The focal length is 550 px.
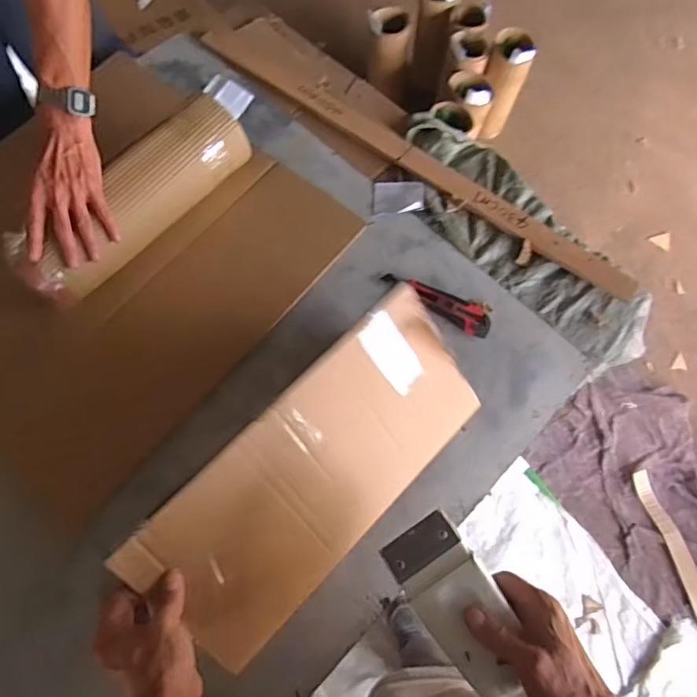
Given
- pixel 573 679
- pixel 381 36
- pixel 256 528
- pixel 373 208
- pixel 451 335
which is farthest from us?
pixel 381 36

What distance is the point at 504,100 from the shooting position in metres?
1.699

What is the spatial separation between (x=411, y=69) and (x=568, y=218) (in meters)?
0.715

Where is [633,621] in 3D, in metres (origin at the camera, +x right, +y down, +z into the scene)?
(0.667, 0.637, 1.290)

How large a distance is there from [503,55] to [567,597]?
1458mm

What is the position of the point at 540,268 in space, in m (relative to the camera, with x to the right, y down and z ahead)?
(0.291, -0.122, 0.840)

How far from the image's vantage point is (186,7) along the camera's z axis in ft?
6.839

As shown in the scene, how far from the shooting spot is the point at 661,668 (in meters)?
1.257

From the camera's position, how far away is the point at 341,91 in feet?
3.188

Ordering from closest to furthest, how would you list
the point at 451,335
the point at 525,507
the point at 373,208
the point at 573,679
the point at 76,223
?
the point at 573,679 → the point at 76,223 → the point at 451,335 → the point at 373,208 → the point at 525,507

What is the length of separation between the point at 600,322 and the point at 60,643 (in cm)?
82.4

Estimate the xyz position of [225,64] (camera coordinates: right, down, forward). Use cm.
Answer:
(-21.8, -50.3, 97.9)

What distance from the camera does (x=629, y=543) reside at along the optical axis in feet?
4.396

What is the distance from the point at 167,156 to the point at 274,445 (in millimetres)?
456

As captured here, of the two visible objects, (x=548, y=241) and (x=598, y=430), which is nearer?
(x=548, y=241)

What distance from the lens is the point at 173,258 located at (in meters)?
0.802

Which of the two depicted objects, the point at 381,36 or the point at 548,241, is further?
the point at 381,36

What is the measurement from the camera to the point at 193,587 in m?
0.523

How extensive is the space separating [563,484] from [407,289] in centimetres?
103.4

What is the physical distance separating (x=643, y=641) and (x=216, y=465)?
1237 mm

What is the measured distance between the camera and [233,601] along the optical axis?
54.6 cm

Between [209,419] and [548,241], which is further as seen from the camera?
[548,241]

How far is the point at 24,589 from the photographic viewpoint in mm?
683
